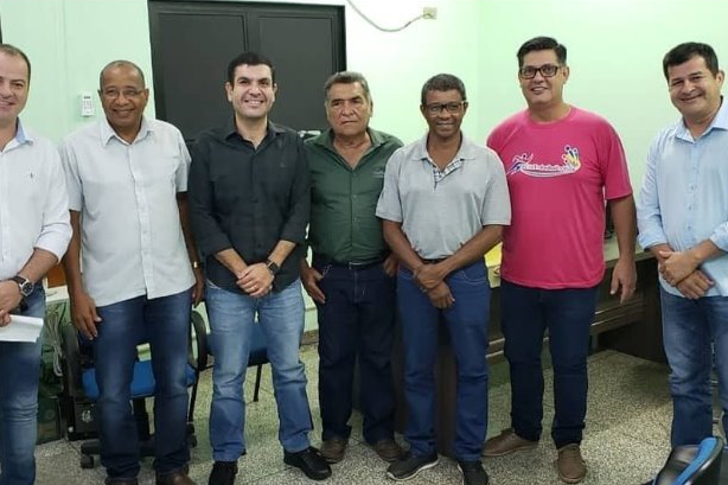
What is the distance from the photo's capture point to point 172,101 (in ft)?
13.6

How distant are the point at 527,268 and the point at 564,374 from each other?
0.44m

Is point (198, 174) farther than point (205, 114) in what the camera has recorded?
No

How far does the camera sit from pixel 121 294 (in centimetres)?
247

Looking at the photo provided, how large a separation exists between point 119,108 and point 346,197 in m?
0.85

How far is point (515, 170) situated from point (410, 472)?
3.94 feet

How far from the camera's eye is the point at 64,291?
10.4 ft

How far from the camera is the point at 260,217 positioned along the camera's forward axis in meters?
2.60

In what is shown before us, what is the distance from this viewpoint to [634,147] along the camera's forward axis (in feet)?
14.5

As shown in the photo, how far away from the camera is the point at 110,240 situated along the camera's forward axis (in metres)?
2.44

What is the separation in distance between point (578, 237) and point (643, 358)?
75.6 inches

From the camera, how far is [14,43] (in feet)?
11.5

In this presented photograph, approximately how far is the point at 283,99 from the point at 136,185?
7.26 ft

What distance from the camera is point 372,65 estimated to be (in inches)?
189

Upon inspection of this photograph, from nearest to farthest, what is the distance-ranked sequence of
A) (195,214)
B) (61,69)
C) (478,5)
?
(195,214) → (61,69) → (478,5)

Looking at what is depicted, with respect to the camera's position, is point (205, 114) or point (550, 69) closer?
point (550, 69)

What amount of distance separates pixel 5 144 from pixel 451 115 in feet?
4.69

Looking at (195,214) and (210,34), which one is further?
(210,34)

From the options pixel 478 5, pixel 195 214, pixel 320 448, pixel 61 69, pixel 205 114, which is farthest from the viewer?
pixel 478 5

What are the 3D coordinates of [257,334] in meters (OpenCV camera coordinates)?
(-0.48, 0.42, 3.34)

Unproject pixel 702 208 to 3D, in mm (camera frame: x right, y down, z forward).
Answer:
(1072, -108, 2388)

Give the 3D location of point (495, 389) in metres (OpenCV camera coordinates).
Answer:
(0.68, 0.77, 3.89)

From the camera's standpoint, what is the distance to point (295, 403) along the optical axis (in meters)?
2.80
